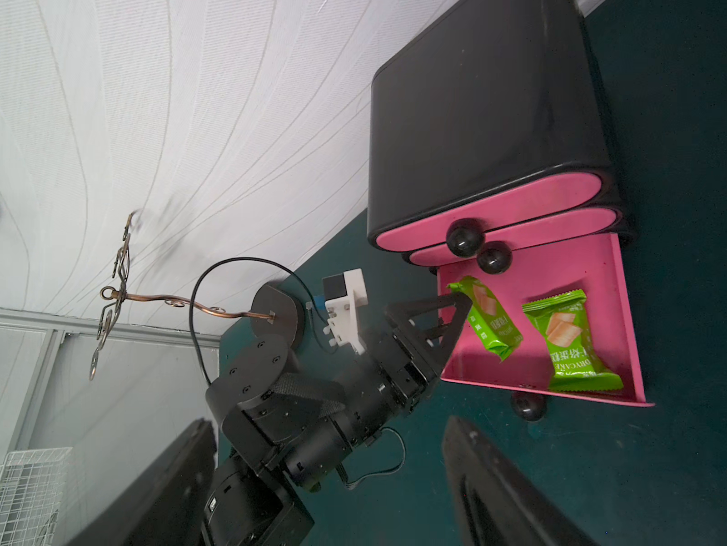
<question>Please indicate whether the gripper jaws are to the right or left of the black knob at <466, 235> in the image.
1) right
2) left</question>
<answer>2</answer>
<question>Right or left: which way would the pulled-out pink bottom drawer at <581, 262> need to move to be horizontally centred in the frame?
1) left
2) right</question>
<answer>1</answer>
